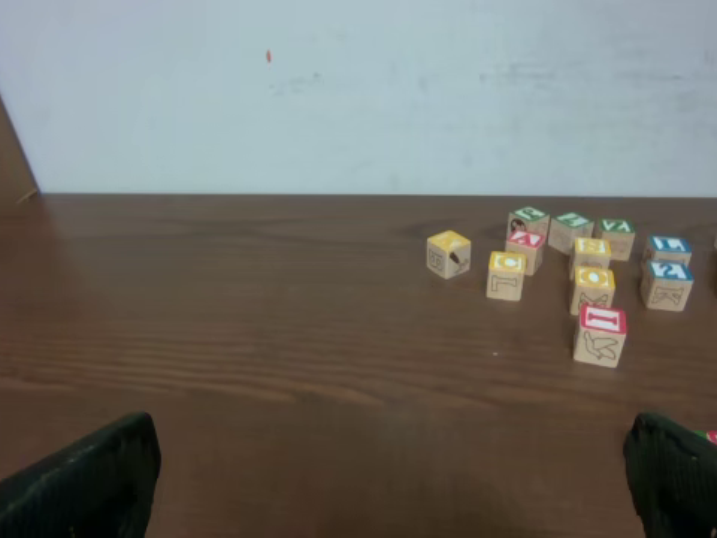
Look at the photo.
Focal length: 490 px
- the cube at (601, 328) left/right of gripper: right
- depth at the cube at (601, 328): 33.5 cm
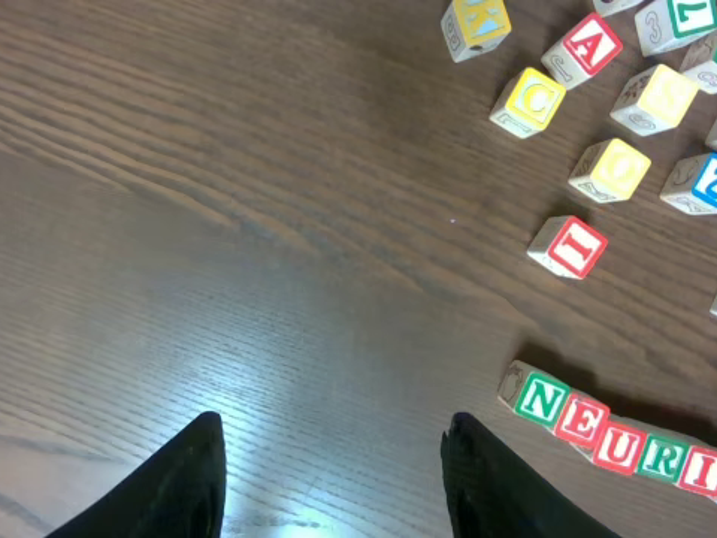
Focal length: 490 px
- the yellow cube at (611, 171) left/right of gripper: right
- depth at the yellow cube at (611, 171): 30.3 cm
